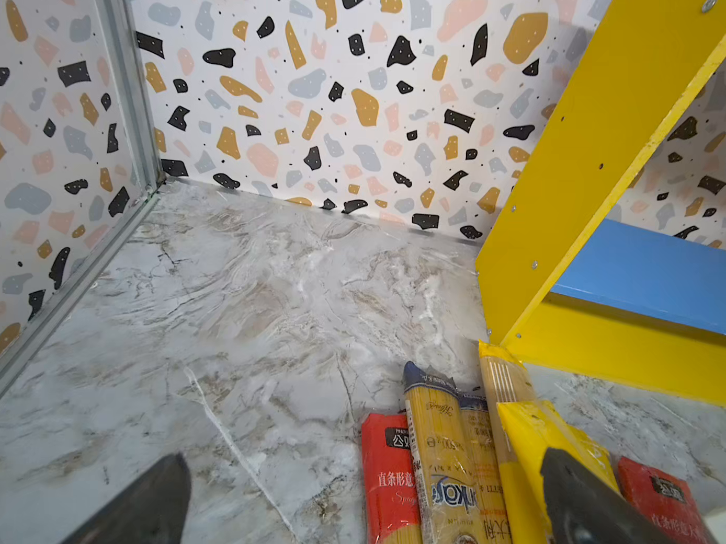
The red pack at (393, 541) is located 0.27 m from the end effector's fingertips.
